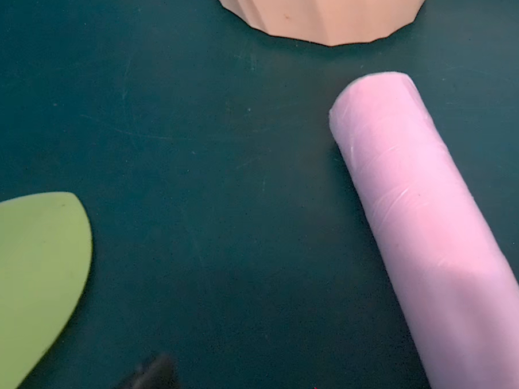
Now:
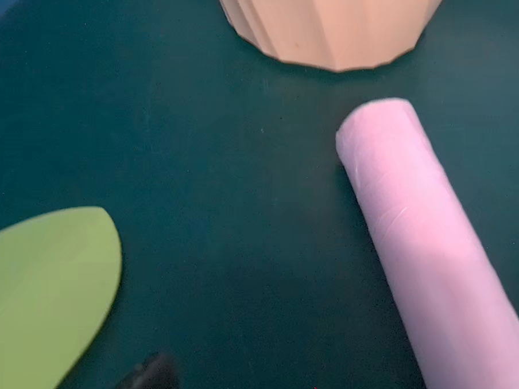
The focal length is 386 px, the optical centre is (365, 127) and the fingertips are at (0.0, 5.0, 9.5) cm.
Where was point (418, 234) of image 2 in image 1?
[420, 218]
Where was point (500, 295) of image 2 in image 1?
[511, 285]
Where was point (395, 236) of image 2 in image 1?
[395, 221]
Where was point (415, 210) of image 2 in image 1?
[417, 192]
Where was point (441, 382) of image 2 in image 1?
[447, 382]
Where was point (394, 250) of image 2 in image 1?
[394, 236]
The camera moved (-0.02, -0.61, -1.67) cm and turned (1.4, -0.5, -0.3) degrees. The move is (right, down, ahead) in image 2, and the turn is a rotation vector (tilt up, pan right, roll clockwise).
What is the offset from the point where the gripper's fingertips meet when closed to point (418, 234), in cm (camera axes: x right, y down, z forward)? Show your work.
Match in image 1: (420, 218)
Lens distortion: small
Without the rotation = (420, 218) rotated by (-1.4, 0.5, 0.3) degrees = (423, 228)
Shift in y = 228 - 234 = -6 px, too small to triangulate
Depth ~ 15.8 cm
Right of the camera ~ 2.2 cm
Down from the camera ~ 4.1 cm
From the fingertips = (right, down, depth) - fingertips = (2.2, 4.1, 15.8) - (0.0, 5.0, 9.5) = (2.2, -0.9, 6.3) cm
If I closed now, would that point be between the fingertips? no
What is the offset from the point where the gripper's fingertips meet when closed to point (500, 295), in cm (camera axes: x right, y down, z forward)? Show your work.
Match in image 1: (511, 285)
Lens distortion: small
Without the rotation = (511, 285) rotated by (-1.4, 0.5, 0.3) degrees = (516, 297)
Shift in x = 516 - 500 = 16 px
Pixels from centre = 516 - 365 = 151 px
Depth = (focal length * move right - pixels from centre * move ahead) / shift = (386 * (-0.02) - 151 * (-1.67)) / 16 = (-7.72 - (-252.17)) / 16 = 244.45 / 16 = 15.3 cm
Right of the camera ~ 5.3 cm
Down from the camera ~ 6.2 cm
From the fingertips = (right, down, depth) - fingertips = (5.3, 6.2, 15.3) - (0.0, 5.0, 9.5) = (5.3, 1.2, 5.8) cm
If I closed now, would that point be between the fingertips? no
